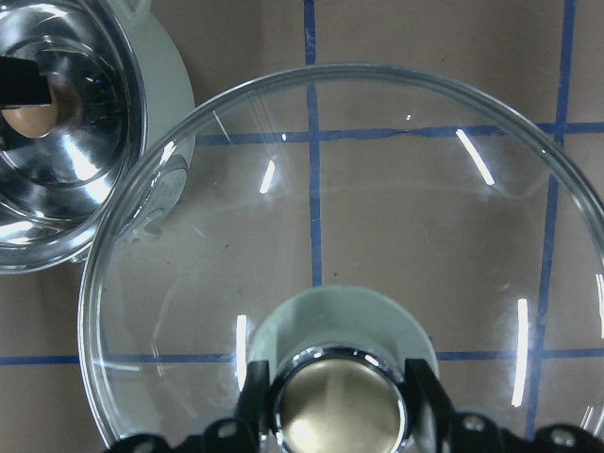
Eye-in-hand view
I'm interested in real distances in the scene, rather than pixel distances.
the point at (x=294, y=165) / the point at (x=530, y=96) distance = 230 millimetres.
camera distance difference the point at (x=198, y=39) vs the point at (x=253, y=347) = 237 millimetres.
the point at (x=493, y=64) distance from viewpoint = 403 millimetres.
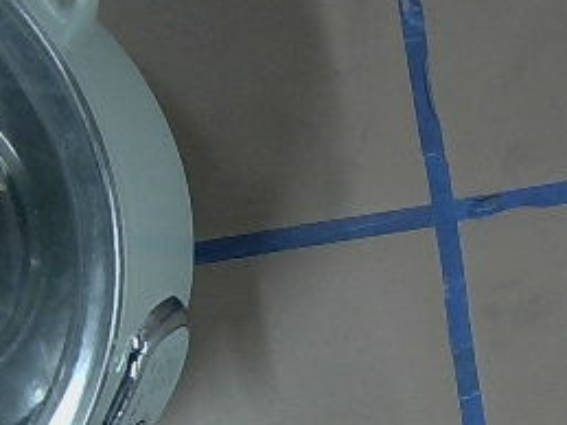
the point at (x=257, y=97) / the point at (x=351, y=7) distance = 56 millimetres.
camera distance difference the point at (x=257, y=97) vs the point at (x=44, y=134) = 114 millimetres.
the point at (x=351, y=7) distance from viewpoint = 446 millimetres.
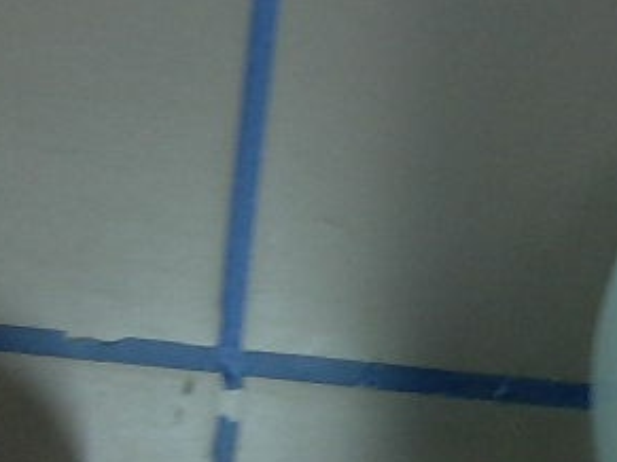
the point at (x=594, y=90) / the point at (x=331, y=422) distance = 156 millimetres.
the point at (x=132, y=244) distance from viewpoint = 376 millimetres.
